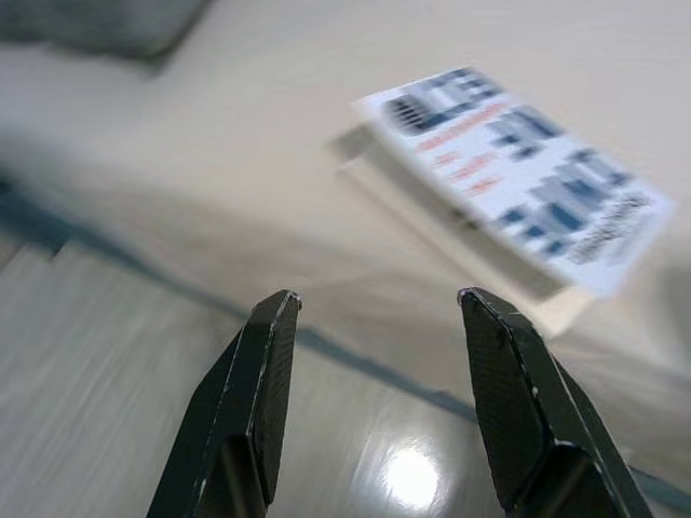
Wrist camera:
As seen in the photo, which lies farther from the camera: the surface at (241, 202) or the surface at (552, 267)? Use a full sentence.
Comparing the surface at (241, 202) with the surface at (552, 267), the object at greater depth is the surface at (241, 202).
How far does the point at (518, 173) lie from the point of view of this shot? Report lengths in centimeters. Tell me briefly.
The point at (518, 173) sits 28.5 cm from the camera.
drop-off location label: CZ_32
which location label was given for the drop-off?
the drop-off label is CZ_32.
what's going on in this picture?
a black two-fingered gripper is over a pale surface with a blurry white box-like object with printing on it, next to a shiny grey floor.
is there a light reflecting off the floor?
yes, a bright spot
